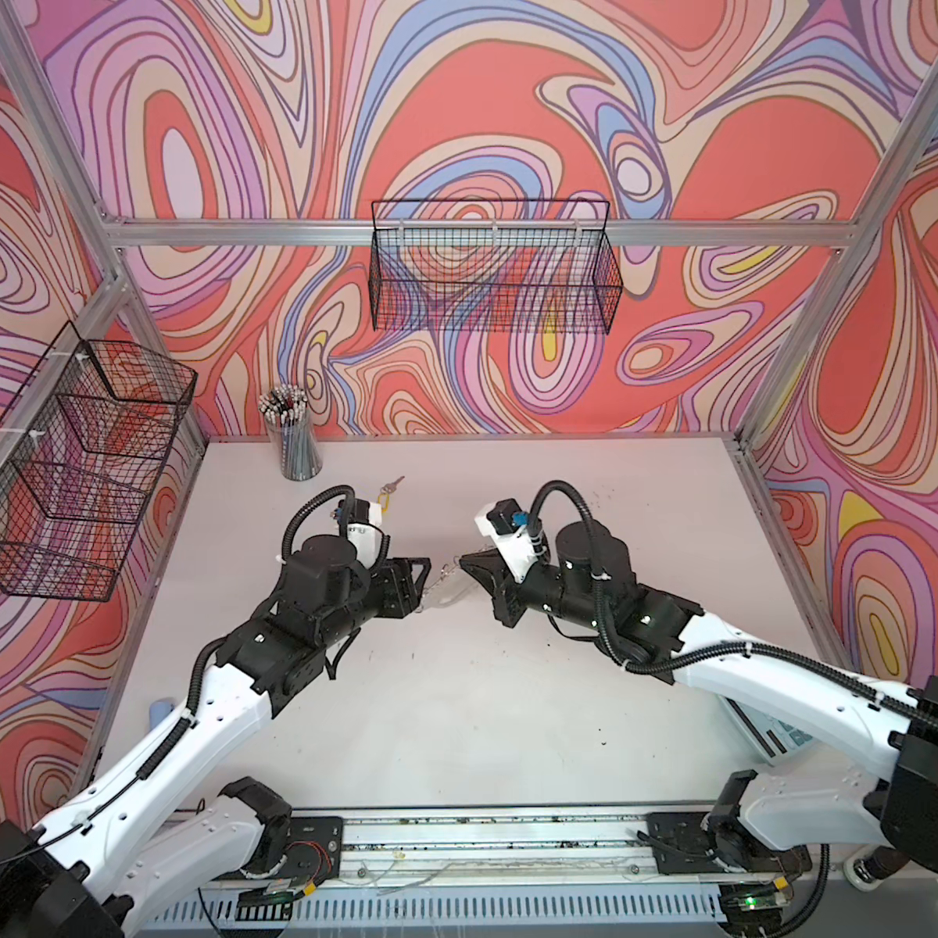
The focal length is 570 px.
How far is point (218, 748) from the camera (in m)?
0.488
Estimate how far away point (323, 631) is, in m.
0.597
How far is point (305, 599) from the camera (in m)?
0.564
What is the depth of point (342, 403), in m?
1.211
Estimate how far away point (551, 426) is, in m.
1.270
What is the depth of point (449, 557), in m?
0.753
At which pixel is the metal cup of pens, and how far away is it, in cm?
(286, 409), 103.6 cm
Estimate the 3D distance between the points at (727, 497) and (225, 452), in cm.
105.9
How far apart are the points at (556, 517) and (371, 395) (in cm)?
45.5
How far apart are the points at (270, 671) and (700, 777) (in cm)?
65.0
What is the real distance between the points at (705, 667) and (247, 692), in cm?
41.5
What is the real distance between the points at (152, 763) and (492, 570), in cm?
38.3
